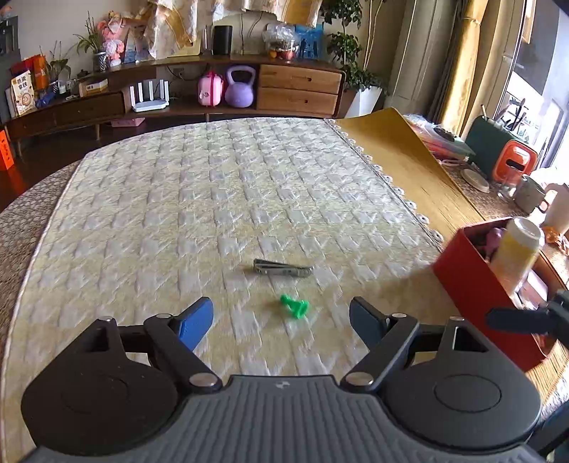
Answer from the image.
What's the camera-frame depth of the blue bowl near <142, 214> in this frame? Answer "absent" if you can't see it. absent
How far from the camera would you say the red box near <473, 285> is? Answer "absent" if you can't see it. The camera sees the red box near <473, 285> at a depth of 0.224 m.
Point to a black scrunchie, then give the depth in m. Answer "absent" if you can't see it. absent
